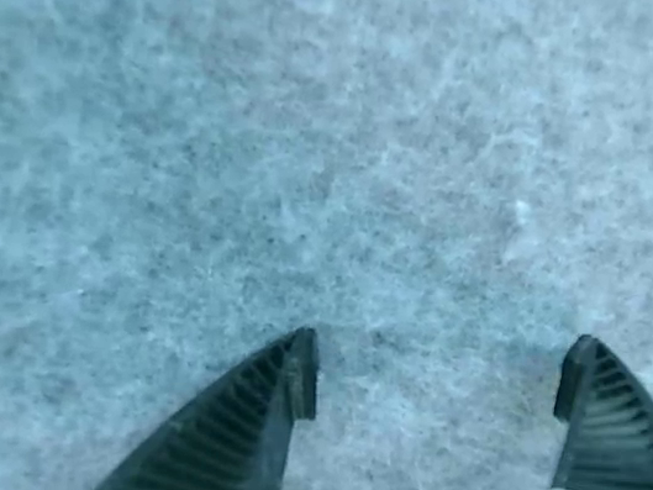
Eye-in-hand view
the spot at pixel [354, 306] observed depth ... 11.9 cm
the spot at pixel [238, 437] observed depth ... 9.3 cm
the spot at pixel [485, 470] z distance from camera ... 12.4 cm
the spot at pixel [303, 407] camera depth ... 11.2 cm
measured depth of the spot at pixel [643, 319] ... 12.0 cm
